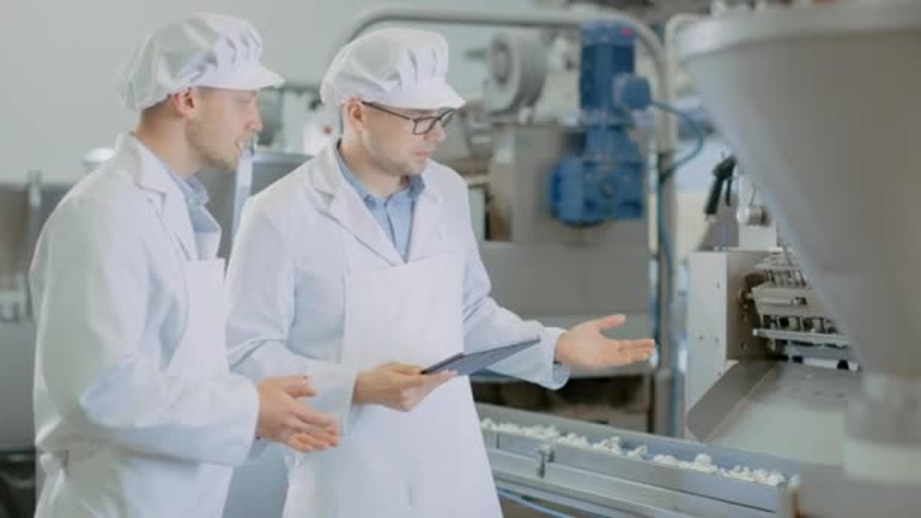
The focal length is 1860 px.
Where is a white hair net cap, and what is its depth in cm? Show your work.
Pixel: (194, 59)
Opposite edges: (118, 76), (261, 46)
Size in pixels = √((261 - 118)² + (76 - 46)²) = 146 px
Physical size ≈ 25.2 cm
Depth = focal length · physical size / size in pixels = 1860 · 25.2 / 146 = 321.0 cm
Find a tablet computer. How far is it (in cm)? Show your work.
Pixel: (479, 358)
Opposite edges: (423, 373), (540, 341)
Size in pixels = √((540 - 423)² + (373 - 341)²) = 121 px
Physical size ≈ 21.5 cm
Depth = focal length · physical size / size in pixels = 1860 · 21.5 / 121 = 330.5 cm
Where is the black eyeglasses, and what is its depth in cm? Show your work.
Pixel: (420, 120)
Opposite edges: (362, 103), (449, 121)
Size in pixels = √((449 - 362)² + (121 - 103)²) = 89 px
Physical size ≈ 17.0 cm
Depth = focal length · physical size / size in pixels = 1860 · 17.0 / 89 = 355.3 cm
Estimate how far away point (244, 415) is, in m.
3.09
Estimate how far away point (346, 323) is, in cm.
348.2
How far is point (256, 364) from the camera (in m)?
3.37
